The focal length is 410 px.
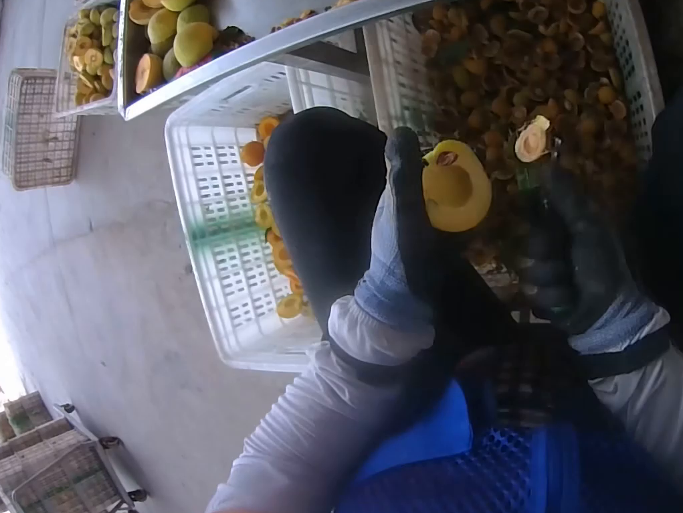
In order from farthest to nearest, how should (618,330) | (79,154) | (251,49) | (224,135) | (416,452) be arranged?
(79,154), (224,135), (251,49), (416,452), (618,330)

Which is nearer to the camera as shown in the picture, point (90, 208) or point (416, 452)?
point (416, 452)

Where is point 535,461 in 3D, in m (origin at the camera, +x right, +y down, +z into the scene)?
(0.105, 0.119, 0.192)

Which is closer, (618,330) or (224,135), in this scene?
(618,330)

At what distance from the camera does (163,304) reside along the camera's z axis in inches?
54.74

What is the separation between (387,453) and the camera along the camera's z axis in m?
0.293

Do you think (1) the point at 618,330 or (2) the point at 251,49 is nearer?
(1) the point at 618,330

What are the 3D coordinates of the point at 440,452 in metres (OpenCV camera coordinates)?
(0.062, 0.132, 0.247)

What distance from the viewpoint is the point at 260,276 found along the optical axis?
0.951 m

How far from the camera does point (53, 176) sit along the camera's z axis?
1654mm

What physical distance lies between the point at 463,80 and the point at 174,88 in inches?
18.02

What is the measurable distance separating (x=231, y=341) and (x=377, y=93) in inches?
23.30

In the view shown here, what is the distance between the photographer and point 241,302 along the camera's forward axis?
881mm

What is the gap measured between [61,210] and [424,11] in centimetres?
223.5

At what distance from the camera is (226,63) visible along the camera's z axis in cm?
42.2

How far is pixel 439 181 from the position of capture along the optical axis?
283mm

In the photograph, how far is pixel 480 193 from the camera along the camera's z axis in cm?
28.7

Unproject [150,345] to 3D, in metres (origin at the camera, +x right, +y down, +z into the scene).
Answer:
(-0.777, 0.370, 1.520)

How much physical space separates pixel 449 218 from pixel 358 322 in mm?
98

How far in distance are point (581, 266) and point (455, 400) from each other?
0.130 meters

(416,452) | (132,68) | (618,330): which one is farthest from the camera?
(132,68)

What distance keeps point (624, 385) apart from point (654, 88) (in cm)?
33.7

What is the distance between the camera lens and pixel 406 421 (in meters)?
0.309
